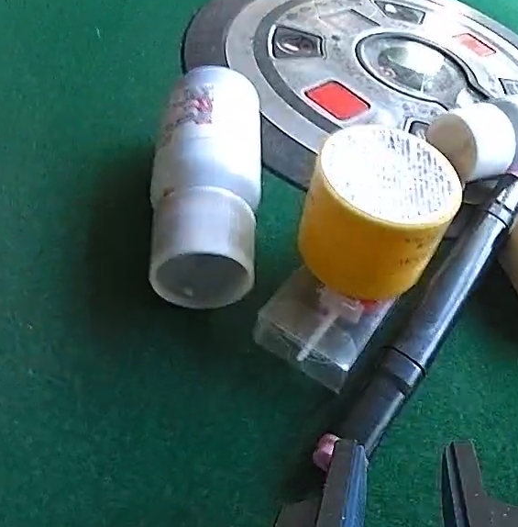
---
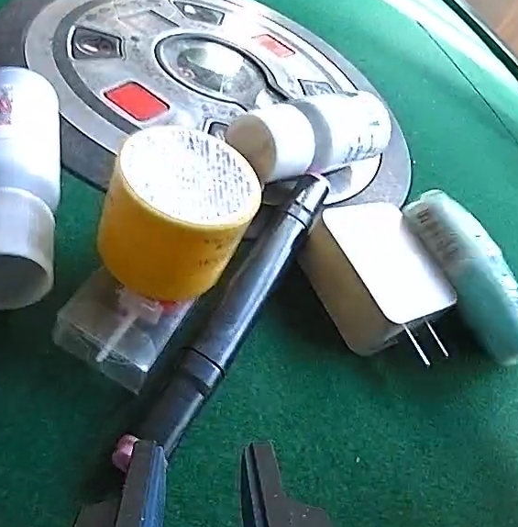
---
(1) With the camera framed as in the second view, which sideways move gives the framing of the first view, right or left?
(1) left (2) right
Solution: 1
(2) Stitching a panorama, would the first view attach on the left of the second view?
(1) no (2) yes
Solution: 2
